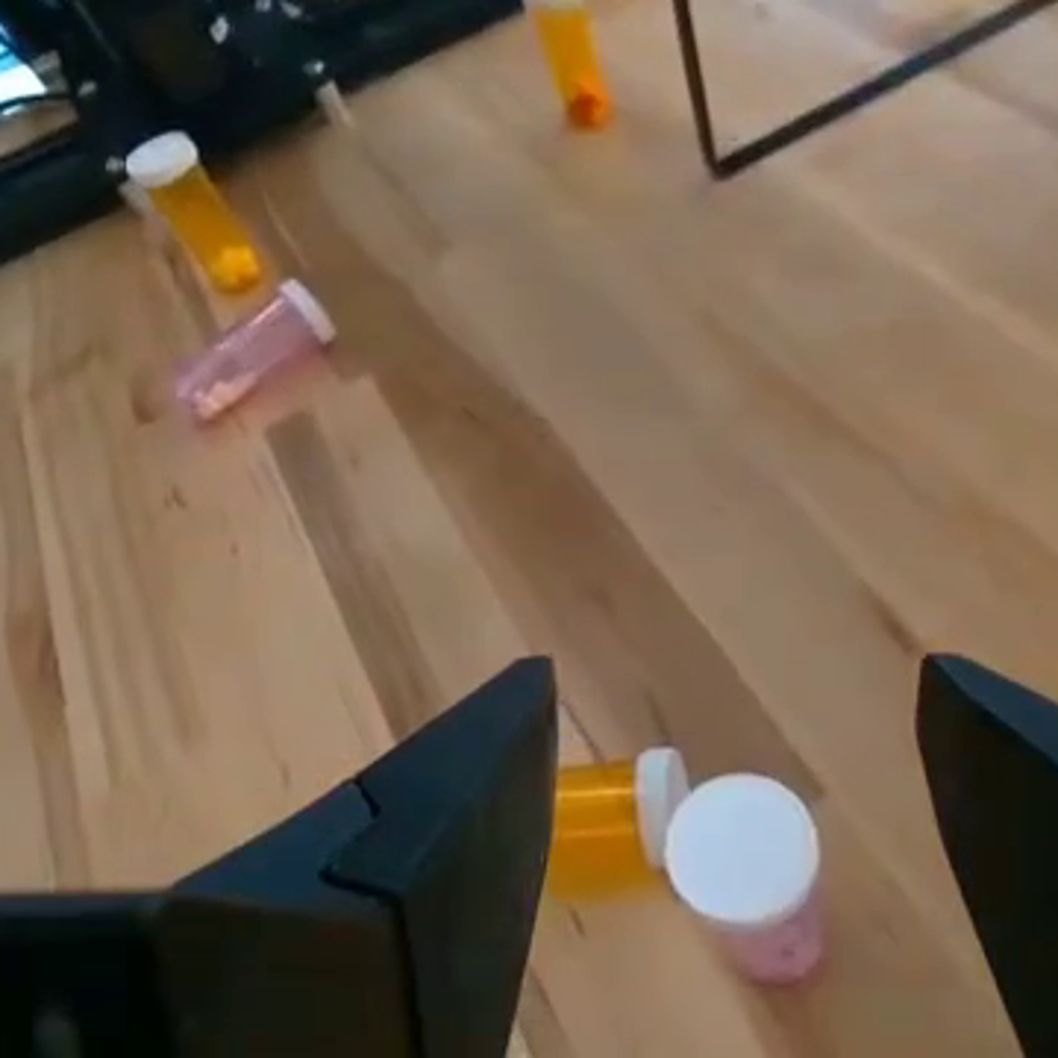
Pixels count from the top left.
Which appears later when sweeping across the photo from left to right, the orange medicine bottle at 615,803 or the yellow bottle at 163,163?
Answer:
the orange medicine bottle
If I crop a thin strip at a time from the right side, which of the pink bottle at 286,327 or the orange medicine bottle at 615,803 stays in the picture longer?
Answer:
the pink bottle
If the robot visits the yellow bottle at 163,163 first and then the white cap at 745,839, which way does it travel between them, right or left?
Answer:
right
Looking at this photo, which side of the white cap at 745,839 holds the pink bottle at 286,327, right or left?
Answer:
left
